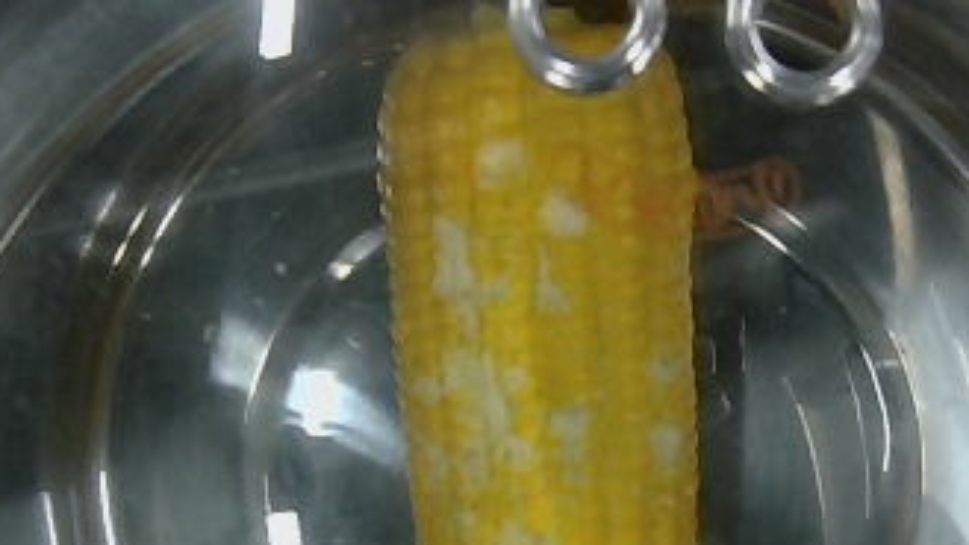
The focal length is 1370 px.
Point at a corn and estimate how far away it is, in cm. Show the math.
Pixel: (540, 204)
Opposite edges: (392, 315), (688, 289)
Size in pixels = √((688 - 392)² + (315 - 289)²) = 297 px
Physical size ≈ 4.8 cm
Distance = focal length × physical size / size in pixels = 1370 × 4.8 / 297 = 22.1 cm
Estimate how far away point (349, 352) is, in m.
0.27
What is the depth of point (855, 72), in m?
0.21
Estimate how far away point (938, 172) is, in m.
0.24
